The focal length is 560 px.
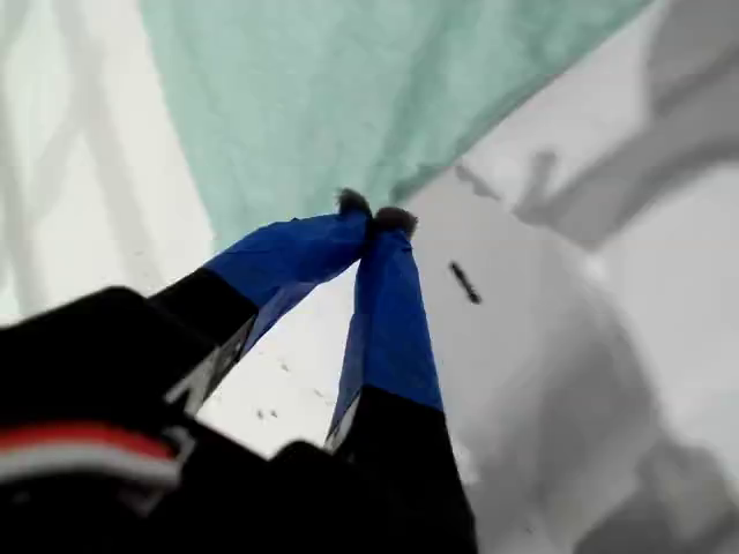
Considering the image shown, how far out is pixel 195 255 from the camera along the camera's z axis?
13.00 inches
